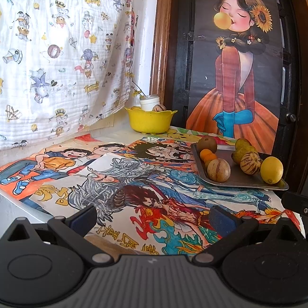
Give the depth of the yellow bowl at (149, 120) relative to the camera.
roughly 0.663 m
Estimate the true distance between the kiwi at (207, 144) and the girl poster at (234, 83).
roughly 0.707 m
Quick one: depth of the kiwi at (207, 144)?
roughly 0.442 m
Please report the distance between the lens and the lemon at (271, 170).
roughly 0.304 m
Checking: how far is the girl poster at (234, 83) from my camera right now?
roughly 0.911 m
